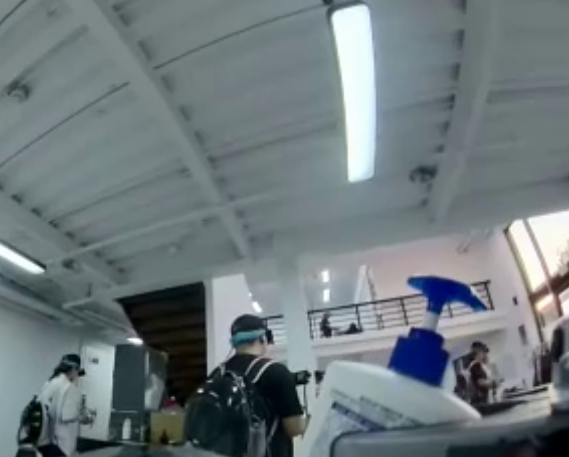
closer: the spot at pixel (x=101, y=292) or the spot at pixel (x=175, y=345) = The spot at pixel (x=101, y=292)
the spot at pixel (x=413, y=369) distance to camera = 16 cm
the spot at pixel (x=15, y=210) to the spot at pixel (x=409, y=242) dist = 370 cm
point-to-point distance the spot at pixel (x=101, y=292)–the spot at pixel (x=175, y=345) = 137 cm
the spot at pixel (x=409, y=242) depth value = 320 cm
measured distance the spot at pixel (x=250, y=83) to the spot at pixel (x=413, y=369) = 198 cm
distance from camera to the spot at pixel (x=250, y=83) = 188 cm
